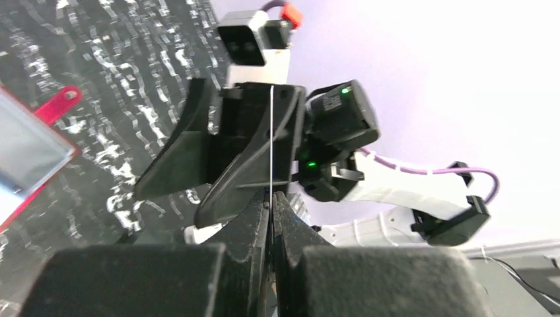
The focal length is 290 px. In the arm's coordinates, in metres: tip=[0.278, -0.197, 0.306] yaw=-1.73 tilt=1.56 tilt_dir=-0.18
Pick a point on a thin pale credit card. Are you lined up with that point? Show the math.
Thin pale credit card: pixel (271, 132)
Going straight down, the gripper lands at: (3, 277)
Gap right in the picture ≈ 0.022 m
Gap up in the picture ≈ 0.070 m
Picture right, in the arm's axes = (cos(yaw), sin(yaw)) = (cos(-1.73), sin(-1.73)) = (-0.159, -0.987)
Picture up, in the arm's axes = (-sin(yaw), cos(yaw)) = (0.987, -0.159)
Move = gap right × picture right + gap up × picture up = 0.022 × (-0.159, -0.987) + 0.070 × (0.987, -0.159) = (0.066, -0.033) m
New position = tip + move = (0.278, -0.197) + (0.066, -0.033) = (0.344, -0.230) m
Distance to move = √(0.066² + (-0.033)²) = 0.074 m
Lined up (within 0.02 m)? 0.074 ≥ 0.02, so no
